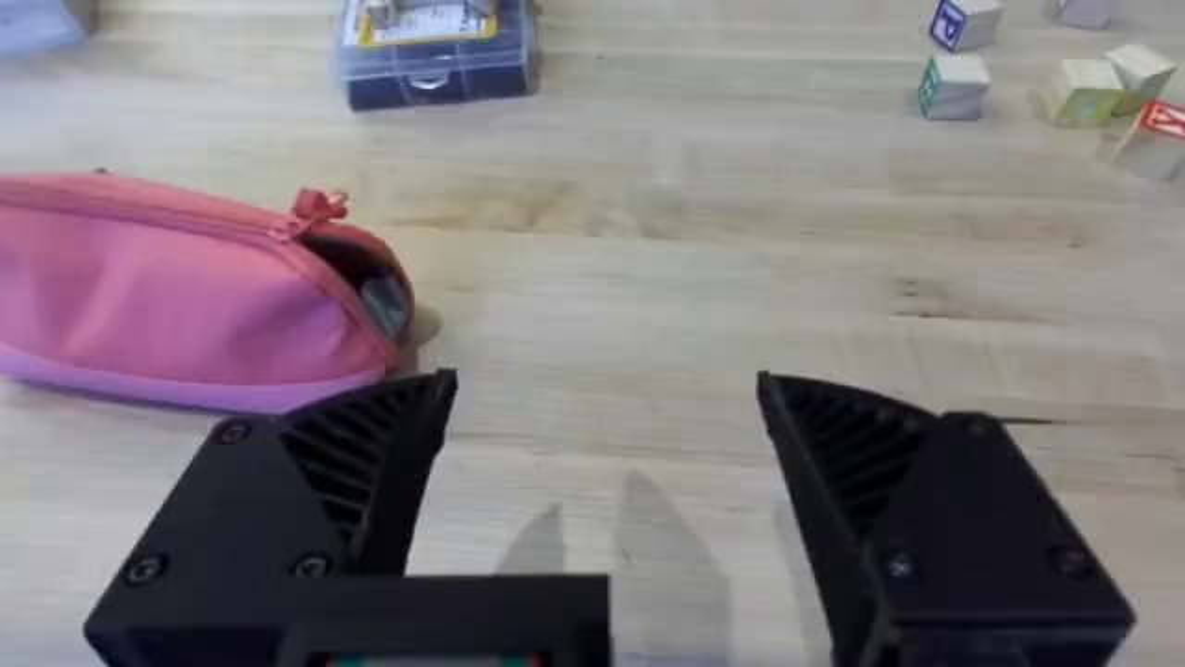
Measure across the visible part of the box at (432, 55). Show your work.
Physical size ~ 13.4 cm
Endpoints: (336, 55), (536, 55)
Apparent size = 536 - 336 = 200 px
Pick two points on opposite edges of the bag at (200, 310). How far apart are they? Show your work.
Physical size ~ 9.9 cm
Endpoints: (193, 405), (210, 196)
Apparent size = sqrt((210 - 193)**2 + (405 - 196)**2) = 210 px
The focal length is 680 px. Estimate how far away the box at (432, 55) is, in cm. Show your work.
Depth = focal length * physical size / apparent size = 680 * 13.4 / 200 = 45.6 cm
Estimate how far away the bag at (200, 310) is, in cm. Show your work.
Depth = focal length * physical size / apparent size = 680 * 9.9 / 210 = 32.1 cm
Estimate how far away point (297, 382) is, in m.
0.31
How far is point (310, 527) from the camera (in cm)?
11.5
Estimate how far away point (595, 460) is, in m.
0.32
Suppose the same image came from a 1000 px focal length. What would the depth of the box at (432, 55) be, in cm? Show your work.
Depth = focal length * physical size / apparent size = 1000 * 13.4 / 200 = 67.0 cm
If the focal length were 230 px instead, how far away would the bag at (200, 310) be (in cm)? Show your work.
Depth = focal length * physical size / apparent size = 230 * 9.9 / 210 = 10.8 cm
